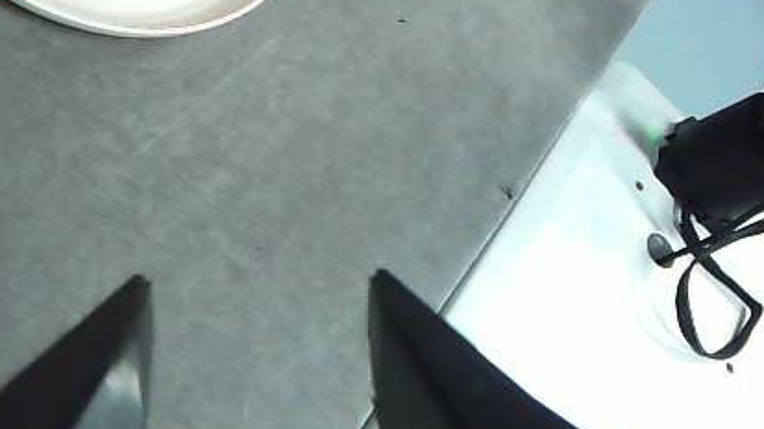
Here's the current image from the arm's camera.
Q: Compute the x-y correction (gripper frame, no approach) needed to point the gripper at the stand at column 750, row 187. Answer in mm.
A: right: 269 millimeters and down: 140 millimeters
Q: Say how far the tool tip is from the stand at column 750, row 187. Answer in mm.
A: approx. 438 millimeters
